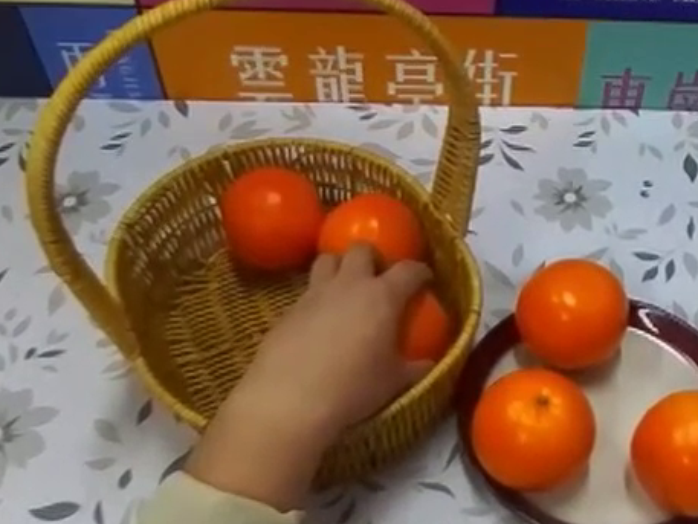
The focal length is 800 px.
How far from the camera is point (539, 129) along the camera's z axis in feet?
2.497

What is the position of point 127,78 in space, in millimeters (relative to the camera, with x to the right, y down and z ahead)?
(-200, -166, 821)

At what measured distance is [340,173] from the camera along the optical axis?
65.1 centimetres

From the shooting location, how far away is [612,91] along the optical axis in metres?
0.763

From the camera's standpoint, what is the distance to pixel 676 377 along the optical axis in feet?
1.803

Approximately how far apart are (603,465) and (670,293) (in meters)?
0.181

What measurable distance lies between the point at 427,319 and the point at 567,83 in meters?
0.347

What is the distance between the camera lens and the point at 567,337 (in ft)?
1.741

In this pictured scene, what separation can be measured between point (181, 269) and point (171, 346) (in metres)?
0.070

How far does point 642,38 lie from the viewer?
0.733m

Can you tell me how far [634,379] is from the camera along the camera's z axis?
0.554m

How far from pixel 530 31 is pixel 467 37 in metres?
0.056

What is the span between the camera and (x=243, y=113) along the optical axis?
2.643 ft

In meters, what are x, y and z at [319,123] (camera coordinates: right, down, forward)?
(-0.025, -0.128, 0.792)

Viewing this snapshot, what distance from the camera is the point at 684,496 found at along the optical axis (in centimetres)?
44.8

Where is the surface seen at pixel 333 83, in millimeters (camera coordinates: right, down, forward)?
(-11, -165, 797)
